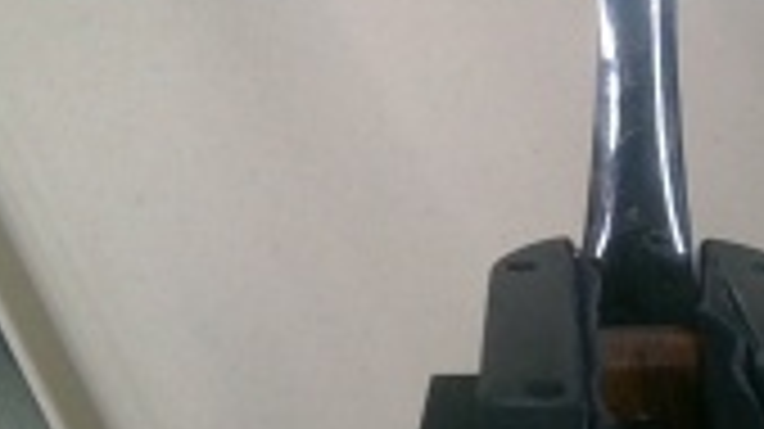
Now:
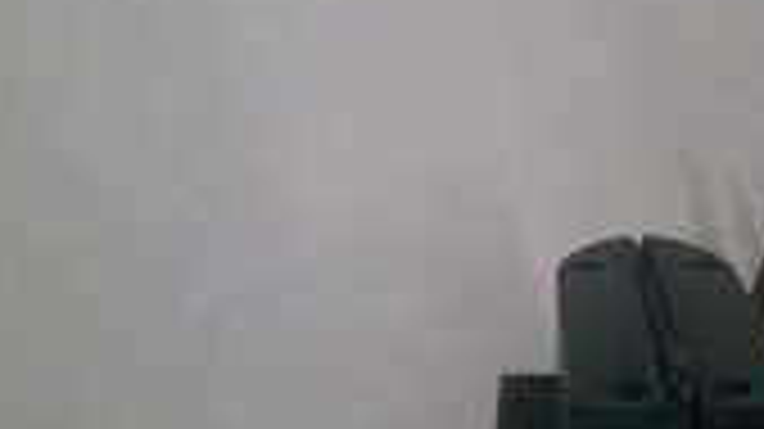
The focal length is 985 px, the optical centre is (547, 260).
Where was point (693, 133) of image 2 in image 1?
out of view
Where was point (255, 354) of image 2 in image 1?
out of view
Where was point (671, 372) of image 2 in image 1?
on the gripper
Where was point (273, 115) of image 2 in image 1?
out of view
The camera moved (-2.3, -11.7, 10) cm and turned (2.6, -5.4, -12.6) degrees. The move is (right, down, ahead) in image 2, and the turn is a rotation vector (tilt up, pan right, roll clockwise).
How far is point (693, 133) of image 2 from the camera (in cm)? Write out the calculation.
Match in image 1: out of view, so can't triangulate
Estimated depth: about 14.0 cm
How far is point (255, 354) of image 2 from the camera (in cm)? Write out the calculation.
Match in image 1: out of view, so can't triangulate
Estimated depth: about 14.2 cm
